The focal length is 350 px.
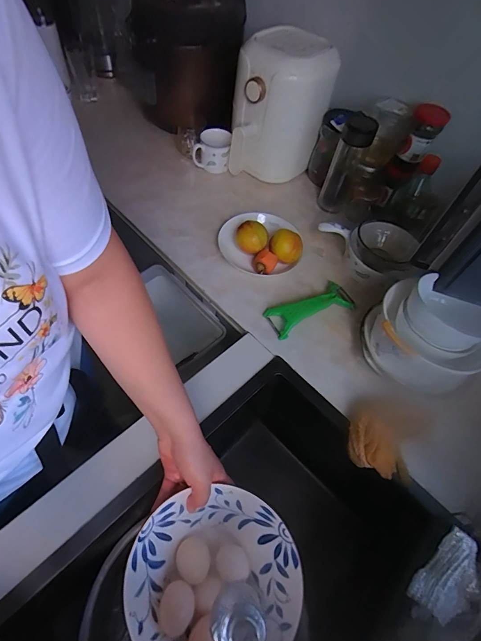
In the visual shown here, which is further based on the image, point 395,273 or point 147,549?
point 395,273

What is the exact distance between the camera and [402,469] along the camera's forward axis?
0.524 m

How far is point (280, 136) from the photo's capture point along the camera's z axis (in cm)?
77.2

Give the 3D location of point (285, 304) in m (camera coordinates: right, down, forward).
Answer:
(0.085, -0.029, 0.666)

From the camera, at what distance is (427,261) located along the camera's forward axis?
0.464m

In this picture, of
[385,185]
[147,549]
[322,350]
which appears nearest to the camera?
[147,549]

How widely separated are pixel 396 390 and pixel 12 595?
2.006ft

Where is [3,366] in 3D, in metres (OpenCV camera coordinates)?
(-0.182, 0.036, 0.254)

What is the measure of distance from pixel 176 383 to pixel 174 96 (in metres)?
0.747

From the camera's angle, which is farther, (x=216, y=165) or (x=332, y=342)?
(x=216, y=165)

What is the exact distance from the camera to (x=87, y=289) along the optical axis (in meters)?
0.345

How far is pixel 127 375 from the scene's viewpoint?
384 millimetres

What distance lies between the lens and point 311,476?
69.0cm

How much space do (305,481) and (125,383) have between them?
18.67 inches

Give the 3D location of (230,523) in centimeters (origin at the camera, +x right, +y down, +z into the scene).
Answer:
(-1.5, 27.4, 45.7)

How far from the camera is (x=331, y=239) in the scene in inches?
30.61

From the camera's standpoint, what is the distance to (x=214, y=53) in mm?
779

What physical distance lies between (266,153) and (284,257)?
284mm

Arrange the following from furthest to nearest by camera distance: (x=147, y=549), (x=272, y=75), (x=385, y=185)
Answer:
(x=385, y=185) > (x=272, y=75) > (x=147, y=549)

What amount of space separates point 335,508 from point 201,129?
2.934ft

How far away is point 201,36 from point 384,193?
1.747 ft

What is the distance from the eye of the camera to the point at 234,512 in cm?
44.5

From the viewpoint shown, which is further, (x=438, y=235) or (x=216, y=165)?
(x=216, y=165)
